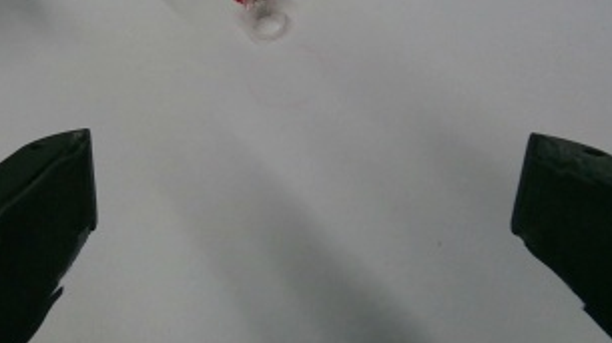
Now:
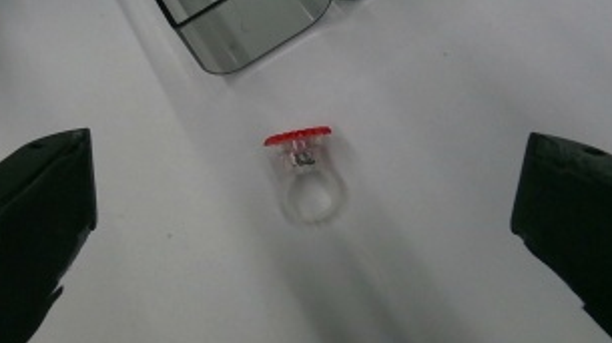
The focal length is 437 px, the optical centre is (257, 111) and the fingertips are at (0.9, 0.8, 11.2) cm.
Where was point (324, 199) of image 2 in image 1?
[276, 26]
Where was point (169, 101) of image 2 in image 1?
[166, 2]
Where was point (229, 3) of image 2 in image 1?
out of view
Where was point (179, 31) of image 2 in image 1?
out of view
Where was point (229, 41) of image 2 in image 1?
out of view
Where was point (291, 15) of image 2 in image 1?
out of view
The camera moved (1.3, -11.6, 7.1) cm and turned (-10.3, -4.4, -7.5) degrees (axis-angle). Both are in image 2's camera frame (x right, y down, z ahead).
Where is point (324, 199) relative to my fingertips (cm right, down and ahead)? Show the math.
Same point in image 1: (276, 26)
Lens distortion: small
With the camera's turn undone = (276, 26) rotated by (10.3, 4.4, 7.5) degrees = (329, -54)
Disparity in y = -54 - 199 = -253 px
Pixels from centre = -54 - 111 = -165 px
Depth = (focal length × move down - pixels from centre × move ahead) / disparity = (437 × (-11.6) - (-165) × 7.1) / (-253) = (-5069.2 - (-1171.5)) / (-253) = -3897.7 / (-253) = 15.4 cm
Right of the camera = (x - centre x) × depth / focal length = (324 - 257) × 15.4 / 437 = 2.4 cm
Down from the camera = (y - centre y) × depth / focal length = (199 - 111) × 15.4 / 437 = 3.1 cm
Offset = (right, down, depth) - fingertips = (2.4, 3.1, 15.4) - (0.9, 0.8, 11.2) = (1.5, 2.3, 4.2) cm
Would the fingertips close on that exact spot? no
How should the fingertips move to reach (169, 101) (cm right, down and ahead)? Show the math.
Same point in image 1: (166, 2)
Lens distortion: small
With the camera's turn undone = (166, 2) rotated by (10.3, 4.4, 7.5) degrees = (217, -94)
Disparity in y = -94 - 101 = -195 px
Pixels from centre = -94 - 111 = -205 px
Depth = (focal length × move down - pixels from centre × move ahead) / disparity = (437 × (-11.6) - (-205) × 7.1) / (-195) = (-5069.2 - (-1455.5)) / (-195) = -3613.7 / (-195) = 18.5 cm
Right of the camera = (x - centre x) × depth / focal length = (169 - 257) × 18.5 / 437 = -3.7 cm
Down from the camera = (y - centre y) × depth / focal length = (101 - 111) × 18.5 / 437 = -0.4 cm
Offset = (right, down, depth) - fingertips = (-3.7, -0.4, 18.5) - (0.9, 0.8, 11.2) = (-4.6, -1.2, 7.3) cm
Would the fingertips close on that exact spot? no
